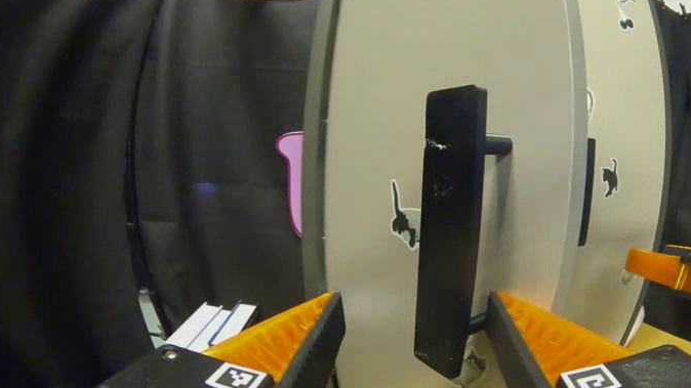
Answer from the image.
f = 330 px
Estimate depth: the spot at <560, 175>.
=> 10.2 centimetres.
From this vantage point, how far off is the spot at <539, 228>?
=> 11.2 centimetres.
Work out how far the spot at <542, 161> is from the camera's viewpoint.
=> 10.9 centimetres.
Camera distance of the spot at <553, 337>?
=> 8.9 centimetres.
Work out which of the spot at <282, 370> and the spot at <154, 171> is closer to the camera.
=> The spot at <282, 370>.
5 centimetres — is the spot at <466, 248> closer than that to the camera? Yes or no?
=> No.
